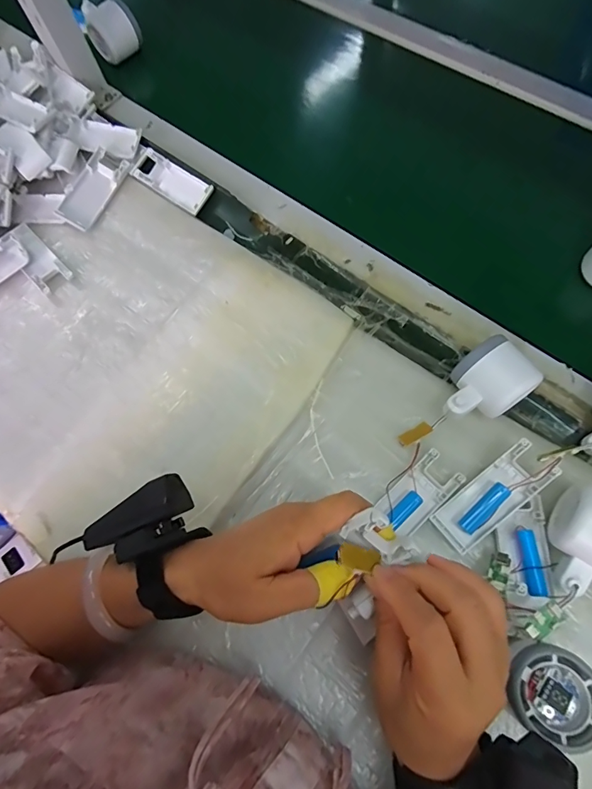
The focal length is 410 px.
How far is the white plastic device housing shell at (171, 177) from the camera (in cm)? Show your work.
Opposite edges: (137, 160), (206, 202)
Physical span ≈ 9.6 cm
Apparent span = √((206 - 137)² + (202 - 160)²) = 81 px
Depth = focal length × physical span / apparent span = 410 × 9.6 / 81 = 48.6 cm
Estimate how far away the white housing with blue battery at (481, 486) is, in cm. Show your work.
Opposite edges: (457, 552), (559, 467)
Physical span ≈ 11.2 cm
Apparent span = √((559 - 457)² + (552 - 467)²) = 133 px
Depth = focal length × physical span / apparent span = 410 × 11.2 / 133 = 34.5 cm
